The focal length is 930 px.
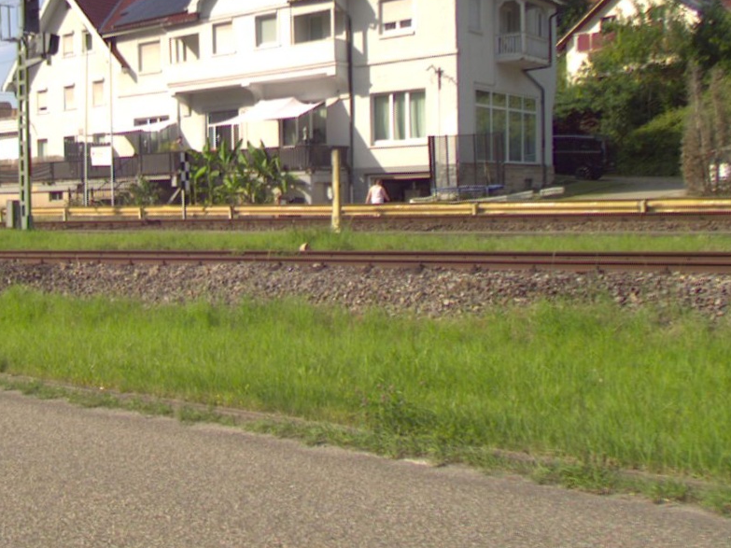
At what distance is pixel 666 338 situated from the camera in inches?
367

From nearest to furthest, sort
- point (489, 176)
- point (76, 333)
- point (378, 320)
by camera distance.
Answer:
point (378, 320) < point (76, 333) < point (489, 176)

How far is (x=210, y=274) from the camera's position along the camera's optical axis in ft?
42.6

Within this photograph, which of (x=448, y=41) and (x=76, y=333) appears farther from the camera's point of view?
(x=448, y=41)

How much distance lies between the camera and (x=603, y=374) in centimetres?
763

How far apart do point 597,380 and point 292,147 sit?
33.2 meters

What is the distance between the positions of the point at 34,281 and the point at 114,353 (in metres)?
5.45

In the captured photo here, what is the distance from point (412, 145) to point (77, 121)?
1924 centimetres

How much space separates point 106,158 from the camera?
38.4m

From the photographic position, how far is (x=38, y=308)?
42.4ft

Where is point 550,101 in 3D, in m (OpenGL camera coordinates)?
(7.87, 7.45, -43.59)

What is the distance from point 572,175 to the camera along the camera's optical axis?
44871 mm

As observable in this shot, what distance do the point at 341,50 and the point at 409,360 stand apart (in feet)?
99.7

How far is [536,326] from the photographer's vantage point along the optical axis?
988cm

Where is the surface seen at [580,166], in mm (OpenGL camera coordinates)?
(9303, 4747, -44896)

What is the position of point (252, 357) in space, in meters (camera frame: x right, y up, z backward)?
(-1.07, -0.77, -8.90)

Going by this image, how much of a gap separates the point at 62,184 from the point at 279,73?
12.3 metres

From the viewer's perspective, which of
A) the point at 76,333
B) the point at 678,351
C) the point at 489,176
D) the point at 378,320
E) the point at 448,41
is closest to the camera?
the point at 678,351

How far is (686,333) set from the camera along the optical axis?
9.41 metres

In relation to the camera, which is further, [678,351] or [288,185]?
[288,185]

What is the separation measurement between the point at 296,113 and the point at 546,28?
34.7 ft

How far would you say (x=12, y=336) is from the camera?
11.0 meters

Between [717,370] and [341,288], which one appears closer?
[717,370]
